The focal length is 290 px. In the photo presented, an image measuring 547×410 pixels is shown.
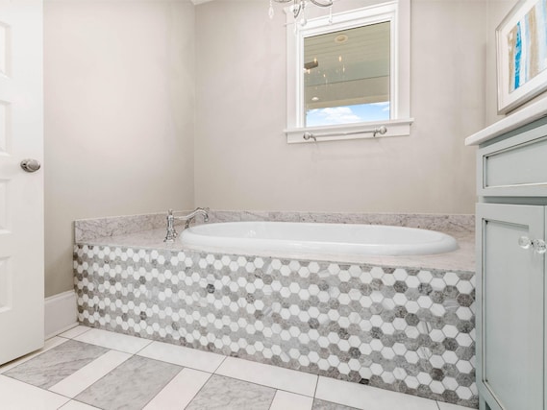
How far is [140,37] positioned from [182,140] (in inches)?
31.5

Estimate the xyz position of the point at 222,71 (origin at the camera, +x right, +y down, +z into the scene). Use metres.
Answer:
(-0.46, -1.20, 2.57)

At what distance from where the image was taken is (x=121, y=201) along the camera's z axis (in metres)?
1.96

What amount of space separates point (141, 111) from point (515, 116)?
2152 mm

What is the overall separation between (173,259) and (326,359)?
820mm

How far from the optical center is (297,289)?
1.19m

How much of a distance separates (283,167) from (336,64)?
3.05 feet

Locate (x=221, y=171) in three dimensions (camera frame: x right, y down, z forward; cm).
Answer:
(-47, -30, 259)

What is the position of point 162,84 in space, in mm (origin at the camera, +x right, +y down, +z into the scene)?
(-884, -959, 2285)

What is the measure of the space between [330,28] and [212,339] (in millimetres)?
2371

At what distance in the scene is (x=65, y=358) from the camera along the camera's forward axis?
128 centimetres

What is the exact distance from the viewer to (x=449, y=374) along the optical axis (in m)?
1.02

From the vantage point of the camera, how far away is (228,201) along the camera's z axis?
2.57m

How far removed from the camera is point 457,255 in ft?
3.89

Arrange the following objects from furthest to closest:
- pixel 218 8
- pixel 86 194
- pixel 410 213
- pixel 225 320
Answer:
pixel 218 8 > pixel 410 213 > pixel 86 194 > pixel 225 320

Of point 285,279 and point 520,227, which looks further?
point 285,279

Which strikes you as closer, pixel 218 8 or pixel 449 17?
pixel 449 17

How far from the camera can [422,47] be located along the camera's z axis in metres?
2.06

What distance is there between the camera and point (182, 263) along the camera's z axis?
4.53ft

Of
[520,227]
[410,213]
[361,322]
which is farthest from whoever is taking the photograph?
[410,213]

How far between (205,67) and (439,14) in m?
1.89

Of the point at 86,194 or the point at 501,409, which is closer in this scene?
the point at 501,409

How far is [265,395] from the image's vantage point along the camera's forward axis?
3.45 ft
